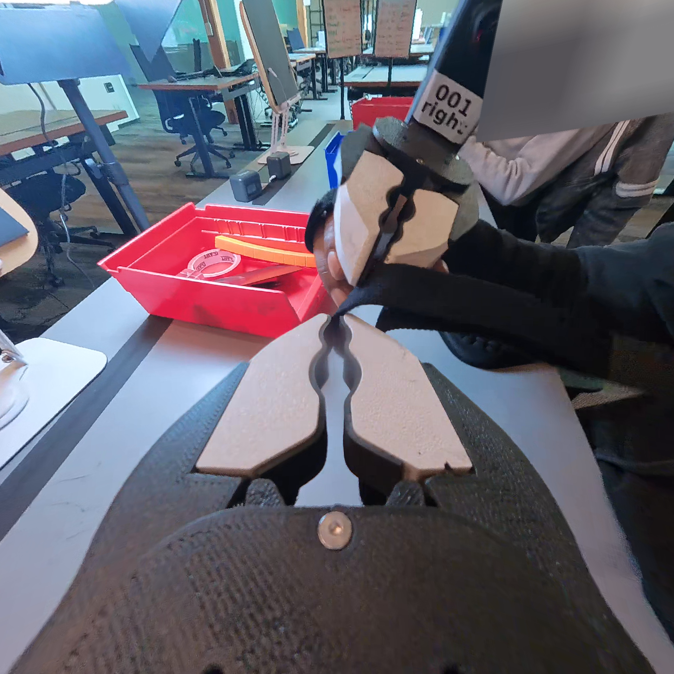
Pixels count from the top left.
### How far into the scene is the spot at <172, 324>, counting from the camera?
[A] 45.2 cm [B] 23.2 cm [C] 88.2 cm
A

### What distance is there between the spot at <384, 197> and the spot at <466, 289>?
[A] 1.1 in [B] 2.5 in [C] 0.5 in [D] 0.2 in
B

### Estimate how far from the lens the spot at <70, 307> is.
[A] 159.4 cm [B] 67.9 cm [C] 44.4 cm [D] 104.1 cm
A

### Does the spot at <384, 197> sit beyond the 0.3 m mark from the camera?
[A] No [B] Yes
A

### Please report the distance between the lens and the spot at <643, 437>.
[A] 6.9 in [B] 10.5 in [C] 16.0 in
B

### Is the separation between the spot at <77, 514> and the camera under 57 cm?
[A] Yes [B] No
A

